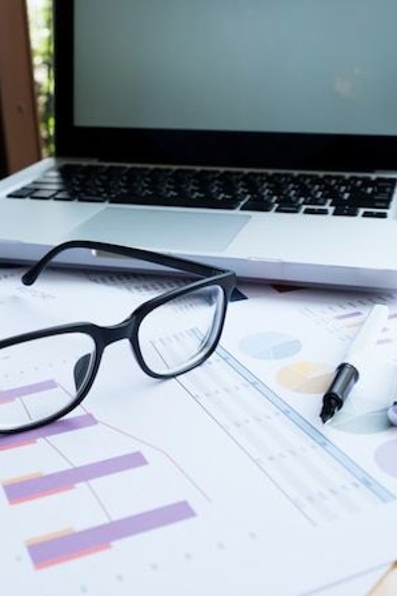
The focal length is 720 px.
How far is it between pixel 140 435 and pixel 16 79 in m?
0.92

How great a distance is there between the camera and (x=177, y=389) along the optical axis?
1.37 ft

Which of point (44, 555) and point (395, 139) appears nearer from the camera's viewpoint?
point (44, 555)

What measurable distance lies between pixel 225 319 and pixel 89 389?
128mm

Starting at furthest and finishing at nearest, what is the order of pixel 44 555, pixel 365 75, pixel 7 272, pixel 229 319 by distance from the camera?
pixel 365 75 → pixel 7 272 → pixel 229 319 → pixel 44 555

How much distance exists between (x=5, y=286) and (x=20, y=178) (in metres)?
0.22

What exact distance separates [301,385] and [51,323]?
0.19 m

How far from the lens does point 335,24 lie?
0.71 m

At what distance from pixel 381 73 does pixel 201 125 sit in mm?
192

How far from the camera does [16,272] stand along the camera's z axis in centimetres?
60

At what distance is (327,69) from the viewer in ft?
2.37

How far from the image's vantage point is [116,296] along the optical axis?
0.55 meters

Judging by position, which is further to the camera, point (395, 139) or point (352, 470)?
point (395, 139)

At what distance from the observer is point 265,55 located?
0.74 meters

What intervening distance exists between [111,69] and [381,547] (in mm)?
627

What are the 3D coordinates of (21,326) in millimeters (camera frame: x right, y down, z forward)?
(-123, 20, 504)

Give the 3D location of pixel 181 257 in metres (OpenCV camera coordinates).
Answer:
(-0.01, -0.03, 0.54)

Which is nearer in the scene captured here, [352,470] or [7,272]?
[352,470]

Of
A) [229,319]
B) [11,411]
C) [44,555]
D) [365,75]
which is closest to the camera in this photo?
[44,555]

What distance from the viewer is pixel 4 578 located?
11.2 inches

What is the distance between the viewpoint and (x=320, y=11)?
72 cm

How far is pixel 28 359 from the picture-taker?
450mm

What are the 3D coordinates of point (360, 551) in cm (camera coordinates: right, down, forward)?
(6, 10, 29)
